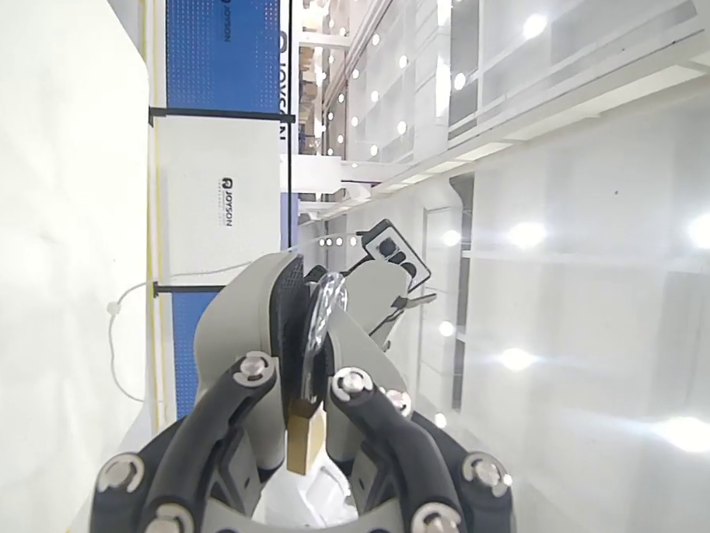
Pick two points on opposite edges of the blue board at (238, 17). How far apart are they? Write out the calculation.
Real size: about 83.0 cm
Opposite edges: (166, 17), (280, 18)
Size in the image = sqrt((280 - 166)^2 + (18 - 17)^2) = 114 px
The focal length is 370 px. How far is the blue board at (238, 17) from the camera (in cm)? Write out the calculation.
Depth = focal length * real size / size in the image = 370 * 83.0 / 114 = 269.4 cm
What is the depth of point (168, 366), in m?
3.19
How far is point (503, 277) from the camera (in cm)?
629.8
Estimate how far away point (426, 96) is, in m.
7.42
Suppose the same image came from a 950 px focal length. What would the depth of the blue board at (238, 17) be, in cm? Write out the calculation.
Depth = focal length * real size / size in the image = 950 * 83.0 / 114 = 691.7 cm
